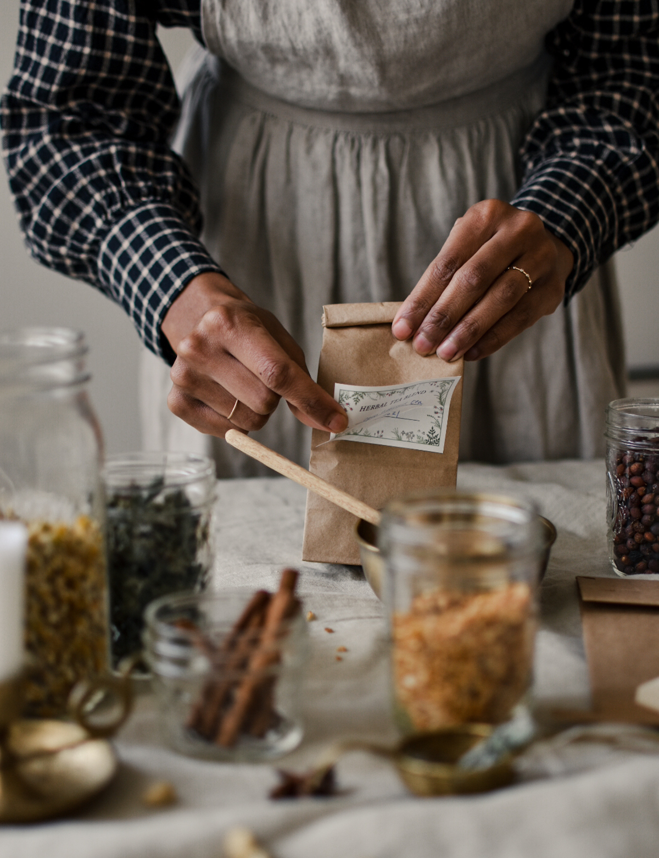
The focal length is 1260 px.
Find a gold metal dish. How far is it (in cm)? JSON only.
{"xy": [430, 761], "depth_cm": 64.0}
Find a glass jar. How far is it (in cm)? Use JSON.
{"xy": [459, 607], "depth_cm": 65.6}
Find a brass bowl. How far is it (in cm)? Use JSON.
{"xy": [379, 562], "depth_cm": 80.9}
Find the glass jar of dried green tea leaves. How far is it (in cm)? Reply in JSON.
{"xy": [154, 535], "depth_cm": 75.8}
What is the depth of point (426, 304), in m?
0.967
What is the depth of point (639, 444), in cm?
91.2
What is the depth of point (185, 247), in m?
1.112
